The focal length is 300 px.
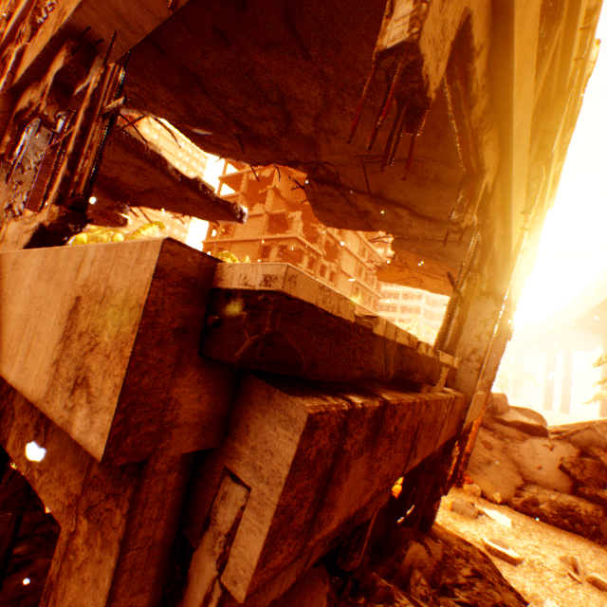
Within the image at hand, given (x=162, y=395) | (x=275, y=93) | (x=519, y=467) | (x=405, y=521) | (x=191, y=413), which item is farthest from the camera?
(x=519, y=467)

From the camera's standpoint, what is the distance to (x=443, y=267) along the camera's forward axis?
7.62 metres

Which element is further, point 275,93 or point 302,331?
point 275,93

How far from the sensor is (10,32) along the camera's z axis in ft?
22.2

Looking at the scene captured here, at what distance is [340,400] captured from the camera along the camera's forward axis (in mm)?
1308

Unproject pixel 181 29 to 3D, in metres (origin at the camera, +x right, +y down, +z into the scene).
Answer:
(-1.21, -2.71, 3.01)

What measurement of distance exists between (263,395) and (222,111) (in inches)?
164

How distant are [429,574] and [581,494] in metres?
7.13

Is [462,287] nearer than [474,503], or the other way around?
[462,287]

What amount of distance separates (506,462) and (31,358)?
12055mm

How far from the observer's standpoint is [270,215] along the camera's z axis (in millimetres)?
34875

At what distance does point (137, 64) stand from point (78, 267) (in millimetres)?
3619

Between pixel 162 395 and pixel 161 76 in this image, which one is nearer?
pixel 162 395

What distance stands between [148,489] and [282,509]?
17.6 inches

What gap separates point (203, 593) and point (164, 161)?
21.6 ft

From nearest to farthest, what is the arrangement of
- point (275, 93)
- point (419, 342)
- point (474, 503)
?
point (419, 342) < point (275, 93) < point (474, 503)

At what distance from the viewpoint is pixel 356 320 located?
1369 millimetres

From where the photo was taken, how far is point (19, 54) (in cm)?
408

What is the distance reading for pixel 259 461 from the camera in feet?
3.63

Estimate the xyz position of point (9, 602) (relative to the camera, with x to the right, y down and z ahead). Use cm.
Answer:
(-210, 214, 217)

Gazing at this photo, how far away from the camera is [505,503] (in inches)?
315

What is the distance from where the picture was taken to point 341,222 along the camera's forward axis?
22.2 ft

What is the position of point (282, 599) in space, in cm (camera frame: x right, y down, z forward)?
(-14, 196, 201)
